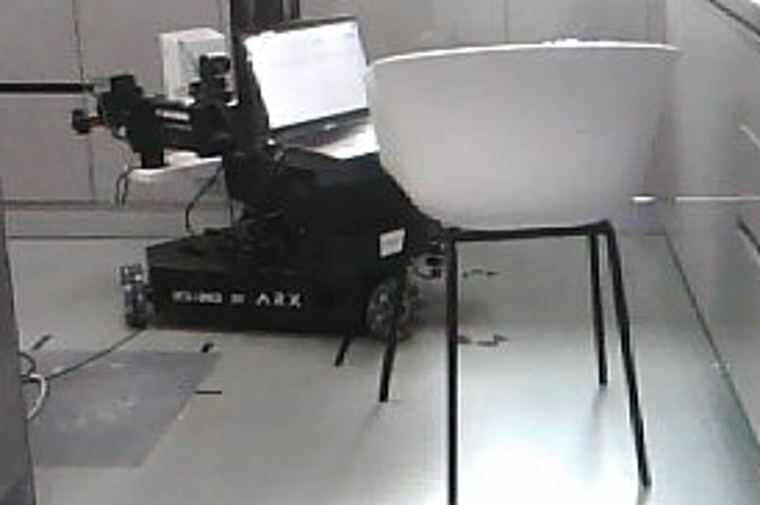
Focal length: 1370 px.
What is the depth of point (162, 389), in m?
2.833
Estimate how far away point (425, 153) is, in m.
2.343
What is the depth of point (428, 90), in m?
2.273
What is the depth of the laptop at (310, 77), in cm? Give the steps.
Physical size ≈ 31.1 cm
Endpoints: (297, 22), (330, 154)
Size in pixels = √((330 - 297)² + (154 - 22)²) = 136 px
Depth = focal length · physical size / size in pixels = 1370 · 31.1 / 136 = 313.3 cm
